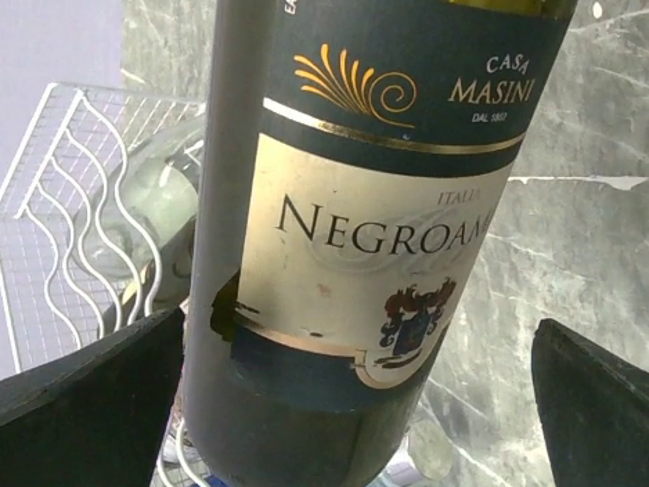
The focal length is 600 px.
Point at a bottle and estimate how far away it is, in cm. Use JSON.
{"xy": [425, 6], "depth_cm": 9.8}
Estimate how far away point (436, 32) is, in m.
0.100
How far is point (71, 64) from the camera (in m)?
0.652
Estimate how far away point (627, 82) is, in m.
0.292
